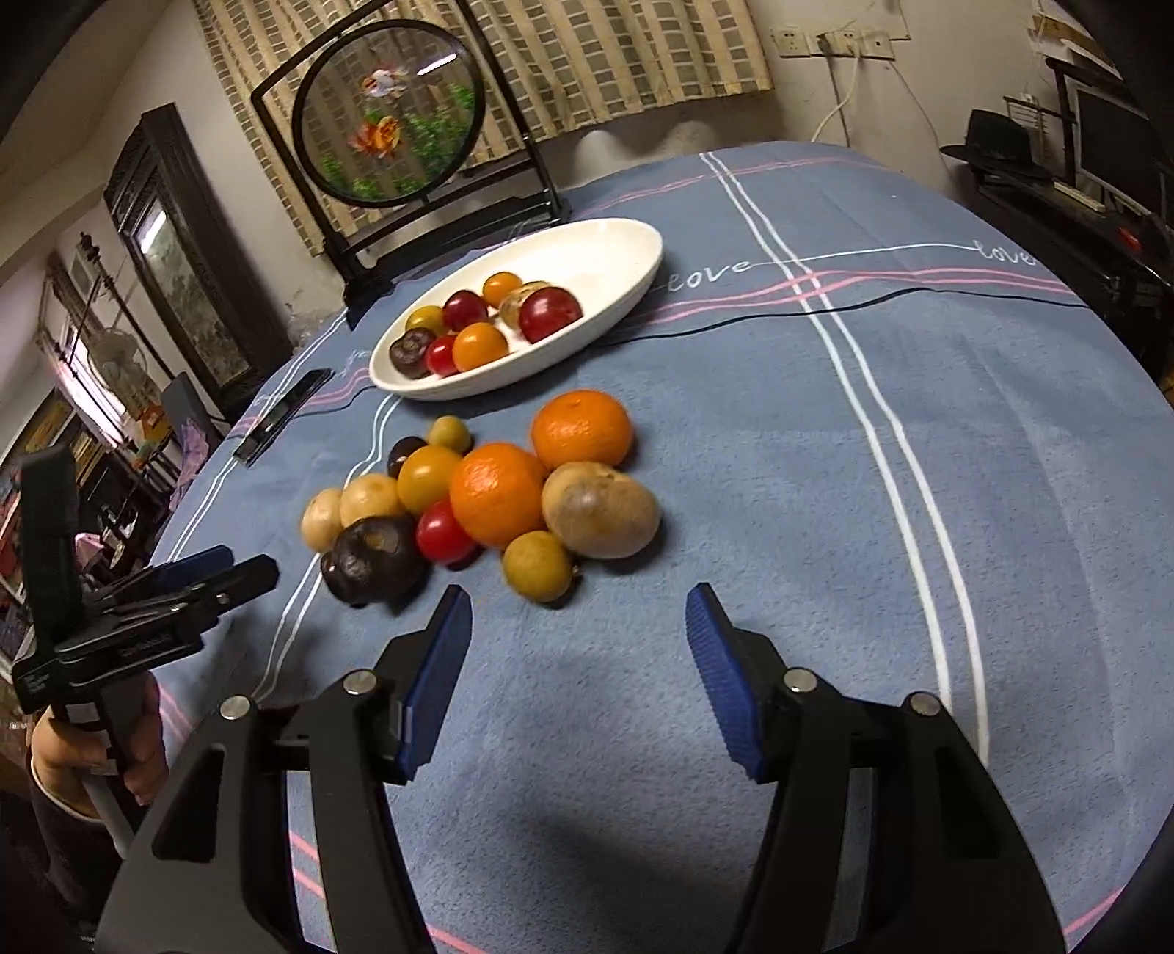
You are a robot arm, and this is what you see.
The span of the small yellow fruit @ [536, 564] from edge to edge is 2.4 cm.
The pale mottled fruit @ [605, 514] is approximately 4.3 cm in width.
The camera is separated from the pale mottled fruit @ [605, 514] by 14.9 cm.
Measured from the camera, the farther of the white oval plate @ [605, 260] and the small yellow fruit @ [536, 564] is the white oval plate.
